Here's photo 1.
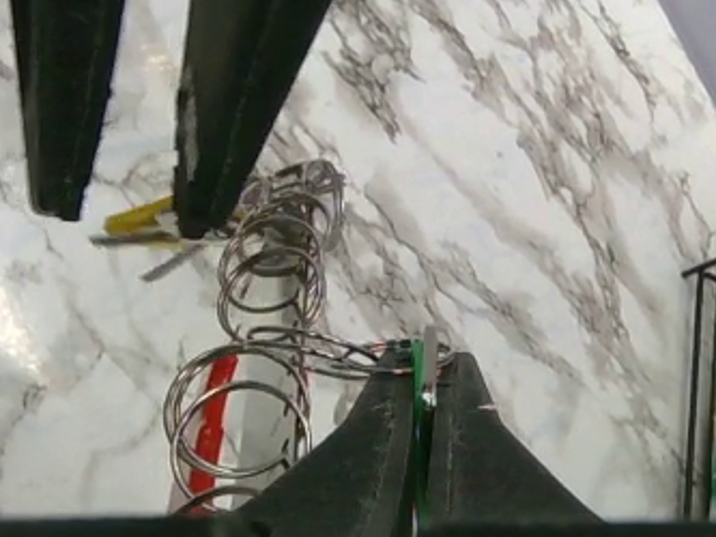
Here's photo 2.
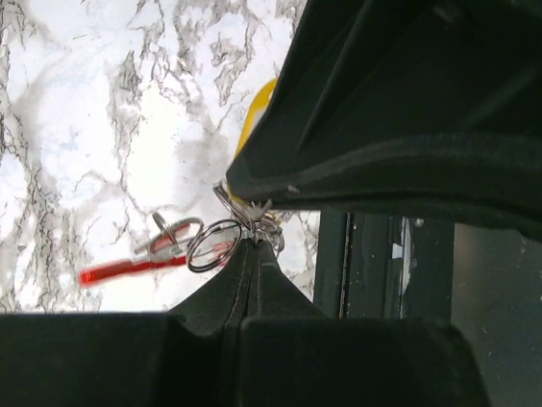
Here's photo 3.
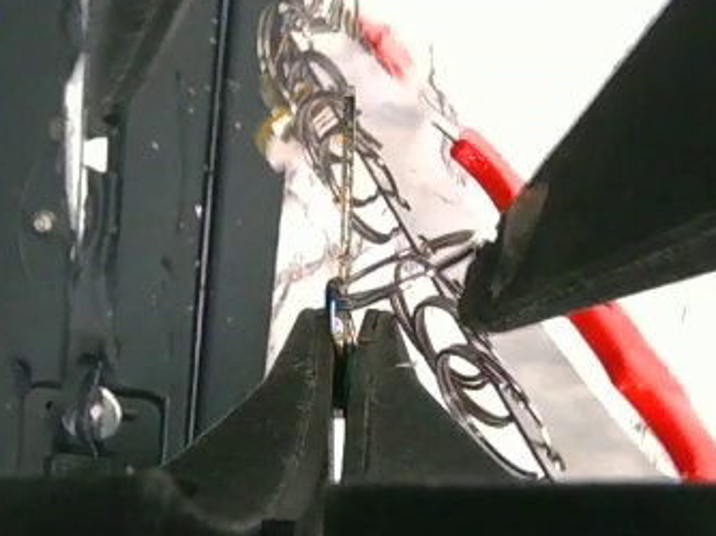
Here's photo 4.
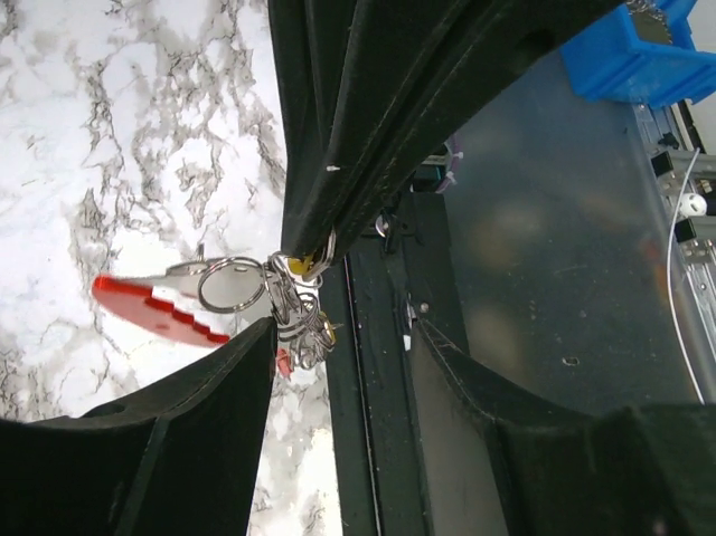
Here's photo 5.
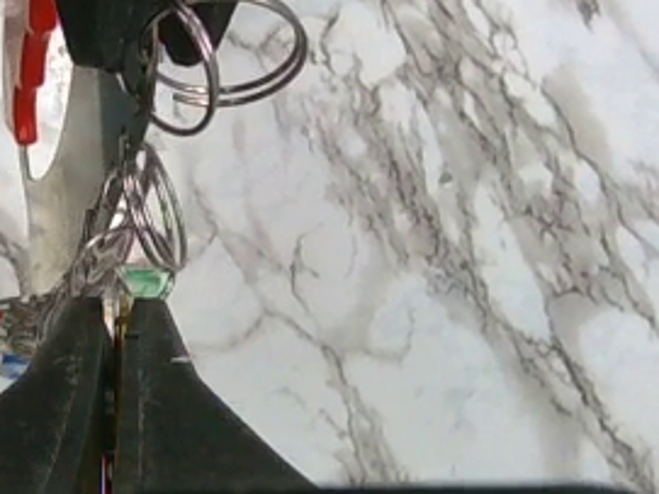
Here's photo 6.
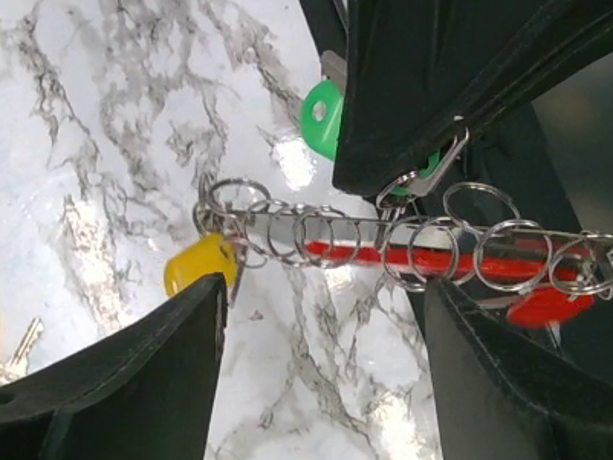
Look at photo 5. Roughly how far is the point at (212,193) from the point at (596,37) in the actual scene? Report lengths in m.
0.218 meters
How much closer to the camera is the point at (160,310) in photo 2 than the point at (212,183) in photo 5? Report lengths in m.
0.074 meters
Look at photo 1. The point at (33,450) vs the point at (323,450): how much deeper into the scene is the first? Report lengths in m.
0.308 meters
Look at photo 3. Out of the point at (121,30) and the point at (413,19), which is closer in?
the point at (121,30)
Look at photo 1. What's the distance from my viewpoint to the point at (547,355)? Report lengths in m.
0.541 meters
